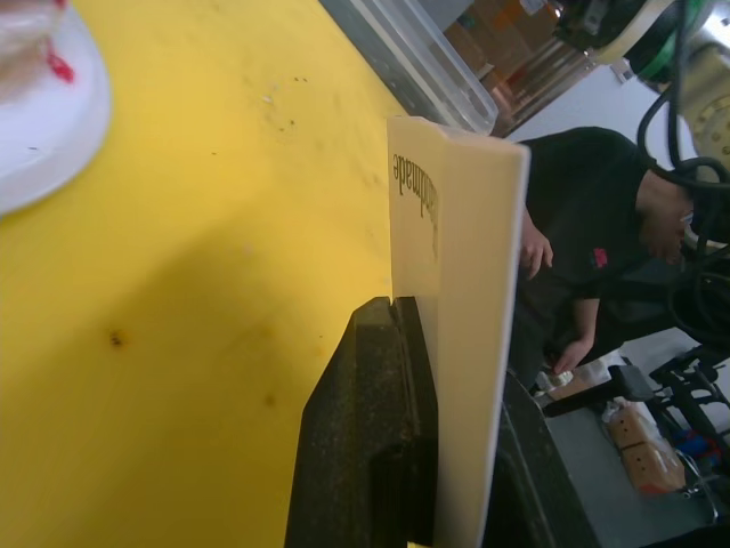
Query: What's the z-distance of pixel column 24, row 39 from the camera in mm? Just the number.
Result: 101
Query: Taking depth into account, what's the distance between the cake plate at column 45, row 114 and pixel column 322, row 196 in mm? Just the number.
Result: 111
Query: Is pixel column 33, row 470 more in the foreground than the cake plate at column 45, row 114?
Result: yes
Query: How much distance separates the camera from pixel column 297, row 325 in mm? Just the number.
Result: 148
Query: Which is the more faraway one, pixel column 204, row 335 or pixel column 696, row 105?
Result: pixel column 696, row 105
Query: From pixel column 696, row 105, how far is pixel column 297, row 325 in mm? Just the number.
Result: 302
